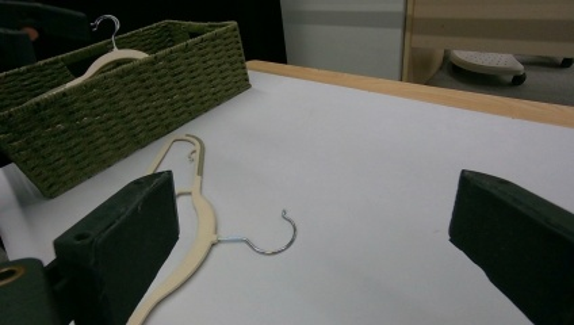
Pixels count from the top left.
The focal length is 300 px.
In this image, which is closer: the spot at (75, 155) or the spot at (257, 68)? -> The spot at (75, 155)
If you stretched a string from the spot at (257, 68) straight to the spot at (52, 167), how long would it be? [millimetres] -> 452 mm
Now determine: the spot at (145, 206) or the spot at (312, 29), which is farther from the camera? -> The spot at (312, 29)
Please report the distance between the lens and the spot at (440, 156). [millimetres] -> 333 mm
